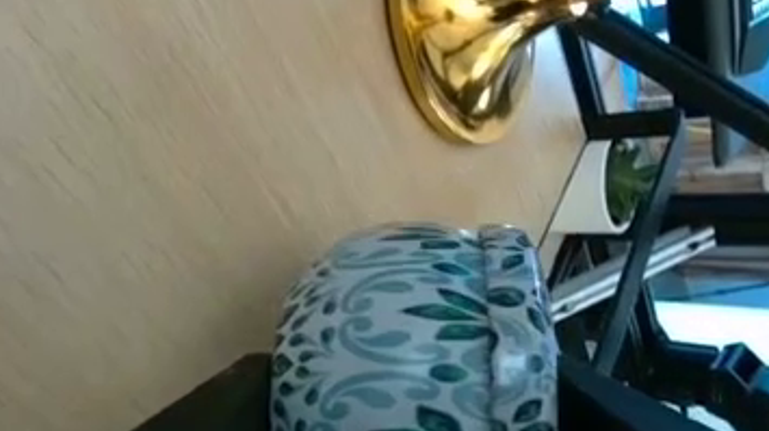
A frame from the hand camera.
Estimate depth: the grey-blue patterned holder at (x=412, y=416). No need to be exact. Roughly 84 millimetres.
